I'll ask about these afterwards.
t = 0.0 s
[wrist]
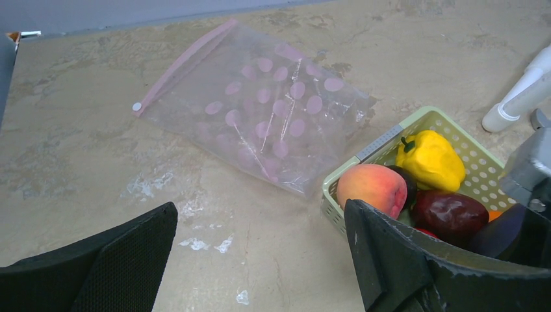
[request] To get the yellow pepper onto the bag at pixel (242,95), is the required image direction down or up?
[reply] Up.
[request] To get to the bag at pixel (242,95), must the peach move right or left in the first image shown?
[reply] Left.
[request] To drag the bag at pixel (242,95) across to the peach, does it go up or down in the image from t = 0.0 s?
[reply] Down.
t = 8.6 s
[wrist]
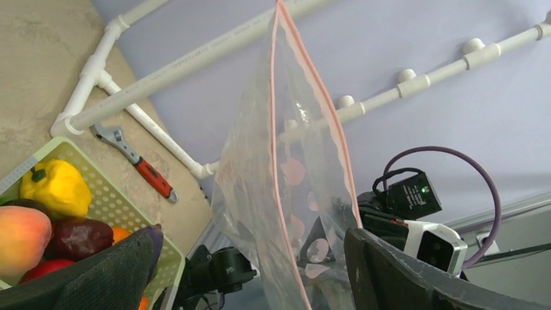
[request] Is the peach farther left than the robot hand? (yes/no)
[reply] Yes.
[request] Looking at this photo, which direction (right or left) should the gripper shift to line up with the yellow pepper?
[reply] Left.
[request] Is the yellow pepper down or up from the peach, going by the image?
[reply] Up.
